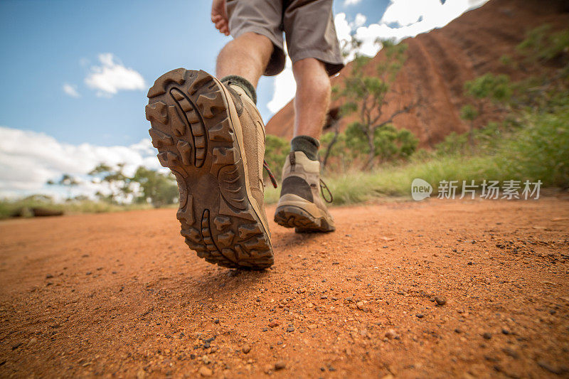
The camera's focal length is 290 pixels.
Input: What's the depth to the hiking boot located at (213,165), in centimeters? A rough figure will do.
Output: About 39 centimeters from the camera.
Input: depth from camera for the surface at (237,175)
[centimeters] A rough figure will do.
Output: Approximately 40 centimeters.
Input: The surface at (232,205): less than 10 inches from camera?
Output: No.
